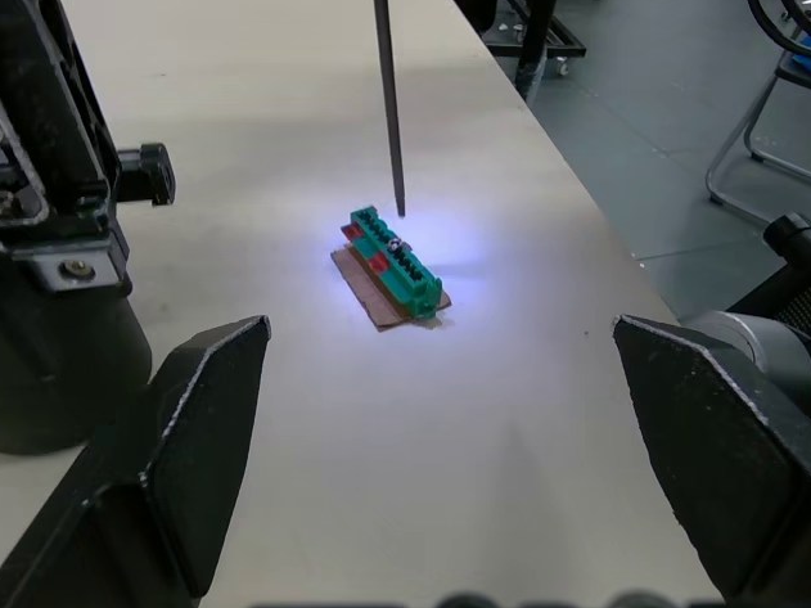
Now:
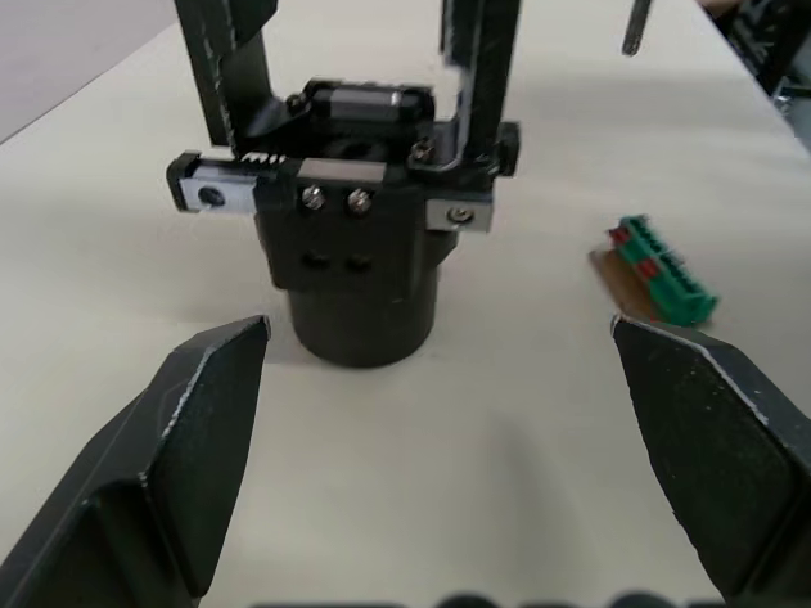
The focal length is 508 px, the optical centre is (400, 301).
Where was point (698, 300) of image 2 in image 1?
[423, 286]
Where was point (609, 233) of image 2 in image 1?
[343, 230]
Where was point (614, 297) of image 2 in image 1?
[357, 296]
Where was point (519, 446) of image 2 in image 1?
[250, 486]
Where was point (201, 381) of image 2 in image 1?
on the gripper
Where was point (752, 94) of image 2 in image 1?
[486, 68]
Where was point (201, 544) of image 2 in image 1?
on the gripper
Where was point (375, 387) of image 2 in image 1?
hidden
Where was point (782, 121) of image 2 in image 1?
[510, 92]
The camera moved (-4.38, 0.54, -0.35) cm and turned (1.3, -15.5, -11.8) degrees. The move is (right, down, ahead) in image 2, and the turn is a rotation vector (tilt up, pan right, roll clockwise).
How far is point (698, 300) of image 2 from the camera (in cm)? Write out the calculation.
Same point in image 1: (423, 286)
Lens distortion: small
Corrected for the turn = (423, 286) rotated by (-1.3, 15.5, 11.8) degrees = (566, 317)
Disparity in x = 566 - 698 = -132 px
Pixels from centre = 566 - 400 = 166 px
Depth = (focal length · move right - pixels from centre · move ahead) / disparity = (508 · (-4.38) - 166 · (-0.35)) / (-132) = (-2225.04 - (-58.1)) / (-132) = -2166.94 / (-132) = 16.4 cm
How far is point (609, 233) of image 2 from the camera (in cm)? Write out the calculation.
Same point in image 1: (343, 230)
Lens distortion: small
Corrected for the turn = (343, 230) rotated by (-1.3, 15.5, 11.8) degrees = (495, 245)
Disparity in x = 495 - 609 = -114 px
Pixels from centre = 495 - 400 = 95 px
Depth = (focal length · move right - pixels from centre · move ahead) / disparity = (508 · (-4.38) - 95 · (-0.35)) / (-114) = (-2225.04 - (-33.25)) / (-114) = -2191.79 / (-114) = 19.2 cm
